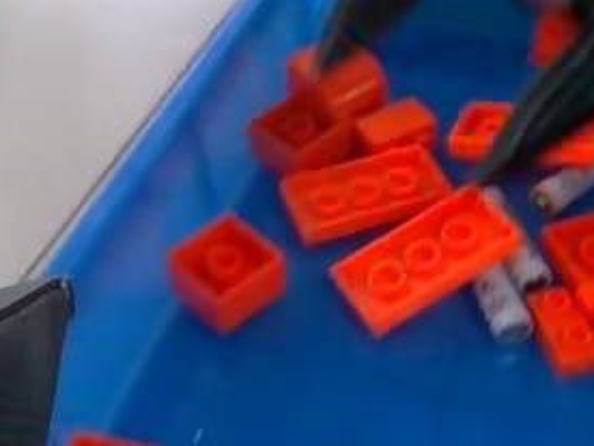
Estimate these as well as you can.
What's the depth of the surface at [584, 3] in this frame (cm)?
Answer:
26.6 centimetres
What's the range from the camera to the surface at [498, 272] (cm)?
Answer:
29.5 centimetres
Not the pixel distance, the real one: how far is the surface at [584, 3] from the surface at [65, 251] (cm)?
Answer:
17.6 centimetres
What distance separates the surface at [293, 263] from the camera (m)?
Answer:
0.316 metres
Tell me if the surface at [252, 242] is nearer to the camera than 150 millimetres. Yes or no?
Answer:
no
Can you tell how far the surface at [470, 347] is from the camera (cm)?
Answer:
28.7 centimetres
